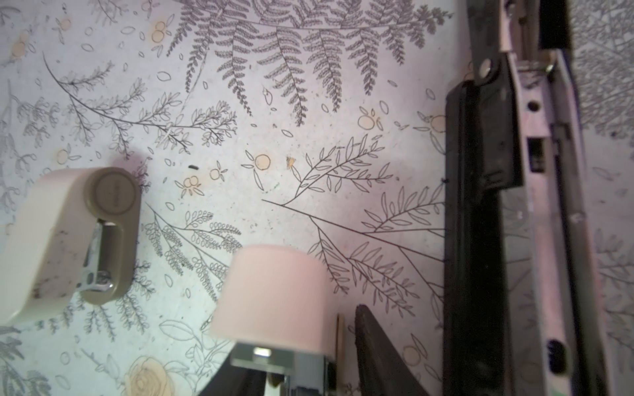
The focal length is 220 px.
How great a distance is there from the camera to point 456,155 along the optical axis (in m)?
0.095

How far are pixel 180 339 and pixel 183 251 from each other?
0.136ft

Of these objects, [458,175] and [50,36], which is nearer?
[458,175]

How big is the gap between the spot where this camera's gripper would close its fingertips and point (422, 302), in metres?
0.049

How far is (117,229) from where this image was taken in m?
0.117

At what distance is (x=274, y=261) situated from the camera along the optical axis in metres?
0.043

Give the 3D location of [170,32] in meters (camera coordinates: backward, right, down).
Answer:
(-0.138, -0.089, -0.093)

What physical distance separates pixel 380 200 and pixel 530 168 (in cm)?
5.2

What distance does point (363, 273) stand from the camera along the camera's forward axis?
10.2 cm

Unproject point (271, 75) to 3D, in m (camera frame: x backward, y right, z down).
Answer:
(-0.122, -0.023, -0.060)

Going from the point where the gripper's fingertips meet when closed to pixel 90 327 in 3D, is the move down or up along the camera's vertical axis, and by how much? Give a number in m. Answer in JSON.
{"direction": "down", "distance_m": 0.020}

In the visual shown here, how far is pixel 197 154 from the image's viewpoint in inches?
4.90

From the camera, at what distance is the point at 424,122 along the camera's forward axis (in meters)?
0.105

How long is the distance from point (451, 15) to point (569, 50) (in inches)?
2.14

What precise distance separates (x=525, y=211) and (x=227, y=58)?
153mm

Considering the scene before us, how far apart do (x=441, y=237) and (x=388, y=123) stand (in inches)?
2.15

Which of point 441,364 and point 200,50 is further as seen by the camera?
point 200,50

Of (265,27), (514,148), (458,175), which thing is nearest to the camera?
(514,148)

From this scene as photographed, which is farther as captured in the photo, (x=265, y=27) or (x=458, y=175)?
(x=265, y=27)

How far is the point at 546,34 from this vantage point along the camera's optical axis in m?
0.077

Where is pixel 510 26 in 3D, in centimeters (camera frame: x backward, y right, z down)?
(-7.9, 7.1, -5.5)

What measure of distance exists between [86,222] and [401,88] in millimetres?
163

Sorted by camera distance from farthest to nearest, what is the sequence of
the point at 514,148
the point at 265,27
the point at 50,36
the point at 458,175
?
the point at 50,36
the point at 265,27
the point at 458,175
the point at 514,148

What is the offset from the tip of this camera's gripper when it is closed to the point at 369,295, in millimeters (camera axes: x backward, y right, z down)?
(-6, 26, -7)

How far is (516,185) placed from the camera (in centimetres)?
7.2

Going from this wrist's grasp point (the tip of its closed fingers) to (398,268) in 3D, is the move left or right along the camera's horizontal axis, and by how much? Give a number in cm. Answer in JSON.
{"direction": "right", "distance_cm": 3.9}

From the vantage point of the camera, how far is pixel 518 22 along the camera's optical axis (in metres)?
0.079
